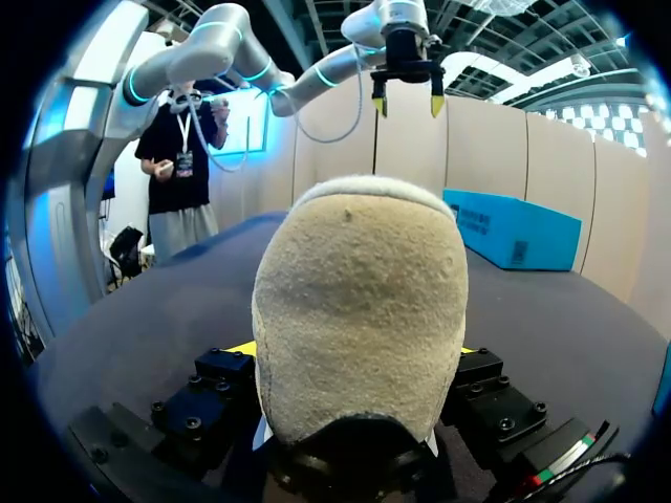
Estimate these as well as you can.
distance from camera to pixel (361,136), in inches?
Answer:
58.8 in.
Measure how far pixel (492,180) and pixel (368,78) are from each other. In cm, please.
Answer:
134.9 cm.
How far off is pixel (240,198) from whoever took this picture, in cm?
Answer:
184.8 cm.
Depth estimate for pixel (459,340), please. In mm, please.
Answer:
64 mm.
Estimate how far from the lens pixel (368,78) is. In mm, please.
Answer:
1305 mm.
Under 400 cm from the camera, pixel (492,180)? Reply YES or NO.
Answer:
YES.
